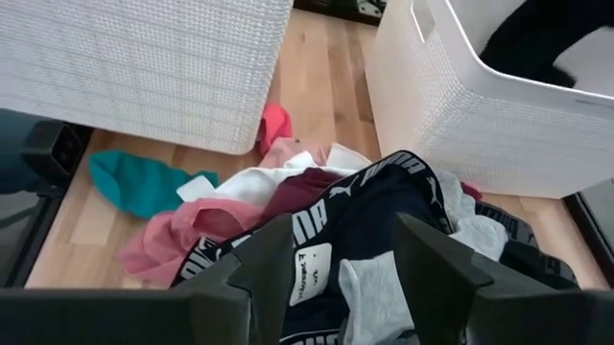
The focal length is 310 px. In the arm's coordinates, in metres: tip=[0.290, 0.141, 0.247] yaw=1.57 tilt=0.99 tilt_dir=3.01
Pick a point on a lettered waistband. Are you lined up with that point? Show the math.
Lettered waistband: at (341, 192)
Going straight down, the gripper lands at: (270, 334)
Error right in the picture ≈ 0.037 m
Error up in the picture ≈ 0.086 m
Picture right, in the arm's axes = (cos(yaw), sin(yaw)) = (cos(1.57), sin(1.57)) = (0.001, 1.000)
Picture up, in the arm's axes = (-sin(yaw), cos(yaw)) = (-1.000, 0.001)
Move = error right × picture right + error up × picture up = 0.037 × (0.001, 1.000) + 0.086 × (-1.000, 0.001) = (-0.086, 0.037) m
Target = tip + move = (0.290, 0.141) + (-0.086, 0.037) = (0.204, 0.178) m
Length of the move = √((-0.086)² + 0.037²) = 0.094 m
Lined up (within 0.02 m)? 0.094 ≥ 0.02, so no
